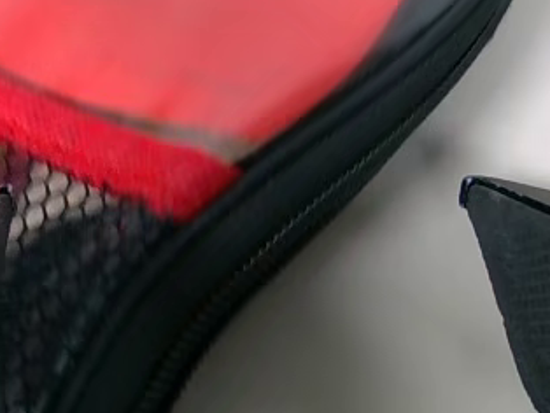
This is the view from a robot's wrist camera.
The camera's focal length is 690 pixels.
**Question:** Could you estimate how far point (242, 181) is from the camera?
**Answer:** Estimated at 107 mm.

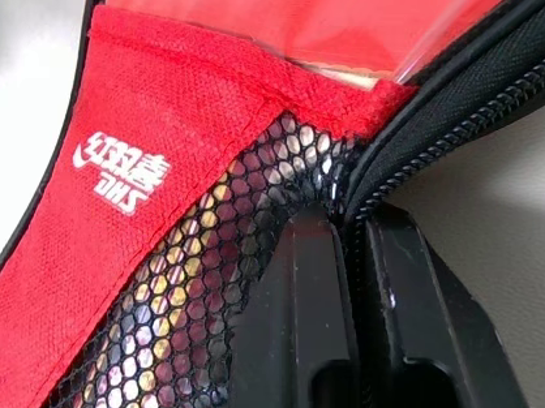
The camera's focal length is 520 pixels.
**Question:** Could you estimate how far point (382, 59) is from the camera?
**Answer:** Estimated at 98 mm.

